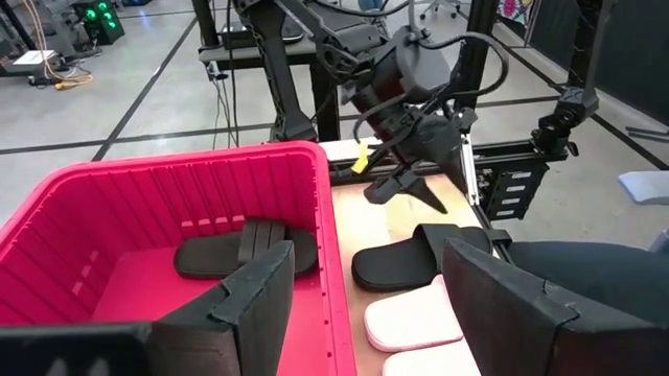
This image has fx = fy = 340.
The spot at [151, 125] and the slide @ [418, 256]: which of them is farther from the lens? Reply in plain English.
=> In this photo, of the spot at [151, 125] and the slide @ [418, 256], the more distant one is the spot at [151, 125].
camera to the spot at [649, 121] longer than camera to the spot at [562, 177]? Answer yes or no.
=> yes
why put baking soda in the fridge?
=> To absorb odors.
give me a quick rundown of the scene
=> A wrist or gripper camera looks down at a workspace with a bright pink bin on the left and slide sandals both in the bin and on the surface to its right. A black robot arm reaches in from the top, and dark gripper fingers show at the bottom edge. Behind it is a pale tiled floor with frames, cables and other equipment.
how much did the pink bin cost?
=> Can't tell from a photo.
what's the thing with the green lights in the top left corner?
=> It's a dark piece of equipment with glowing green round lights, sitting on the floor.
